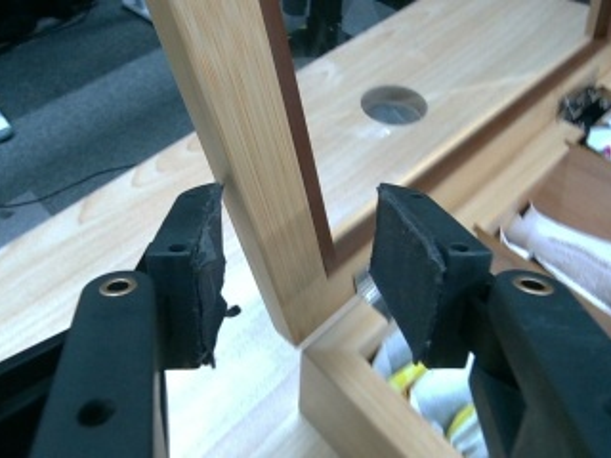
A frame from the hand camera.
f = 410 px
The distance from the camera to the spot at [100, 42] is 160 centimeters.
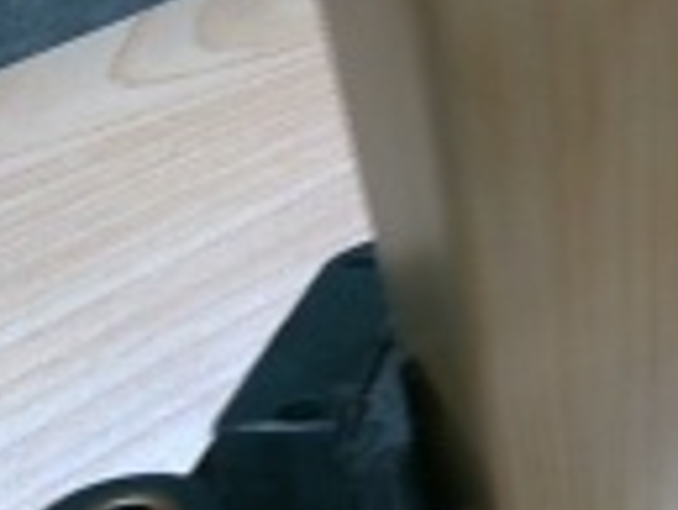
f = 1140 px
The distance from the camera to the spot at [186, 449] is 22 centimeters.
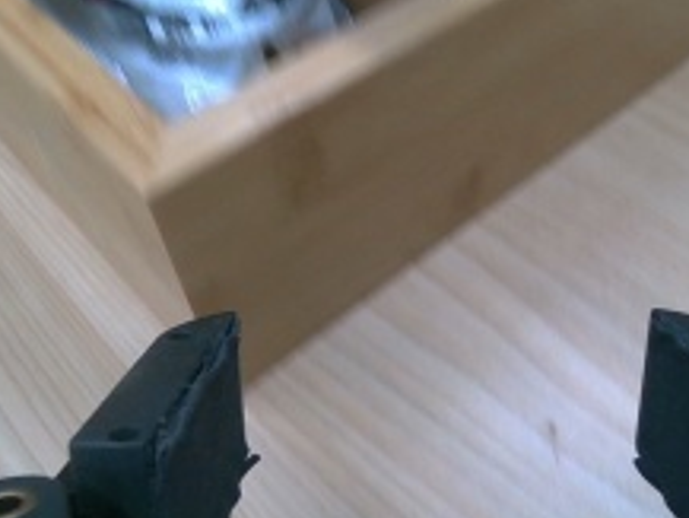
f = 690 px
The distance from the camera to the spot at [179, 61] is 16 centimeters.
